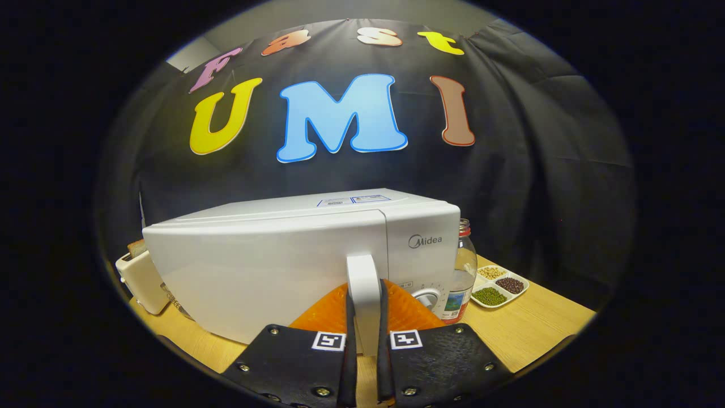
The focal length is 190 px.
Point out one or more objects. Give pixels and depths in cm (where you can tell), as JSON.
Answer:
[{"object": "white toaster", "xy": [141, 277]}, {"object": "white upright handle", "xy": [363, 294], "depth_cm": 11.3}, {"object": "tabletop", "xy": [538, 323]}, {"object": "white divided tray", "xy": [500, 286], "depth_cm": 28.9}, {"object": "round dial", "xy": [426, 299], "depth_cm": 15.4}, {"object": "microwave", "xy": [294, 255], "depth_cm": 13.1}]

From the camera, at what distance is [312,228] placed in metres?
0.131

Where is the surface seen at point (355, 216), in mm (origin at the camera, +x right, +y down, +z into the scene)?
(-9, 4, 144)

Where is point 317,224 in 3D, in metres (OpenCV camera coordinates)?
(-0.036, 0.011, 0.133)

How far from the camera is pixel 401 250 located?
0.144 meters

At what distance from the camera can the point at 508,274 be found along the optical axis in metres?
0.318

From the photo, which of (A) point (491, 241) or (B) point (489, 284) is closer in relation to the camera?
(B) point (489, 284)

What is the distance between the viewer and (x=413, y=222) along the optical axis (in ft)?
0.465

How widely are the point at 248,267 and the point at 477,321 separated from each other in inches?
13.63

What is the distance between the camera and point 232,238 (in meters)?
0.123

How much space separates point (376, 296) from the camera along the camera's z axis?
0.113 m

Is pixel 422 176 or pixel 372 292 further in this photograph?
pixel 422 176

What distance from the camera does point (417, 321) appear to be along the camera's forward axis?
8.4 centimetres

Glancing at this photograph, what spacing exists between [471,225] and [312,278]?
554 mm

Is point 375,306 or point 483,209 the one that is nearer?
point 375,306

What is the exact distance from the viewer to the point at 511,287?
27.2 centimetres

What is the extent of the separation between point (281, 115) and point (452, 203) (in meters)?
0.577

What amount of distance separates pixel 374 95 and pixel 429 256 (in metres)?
0.499
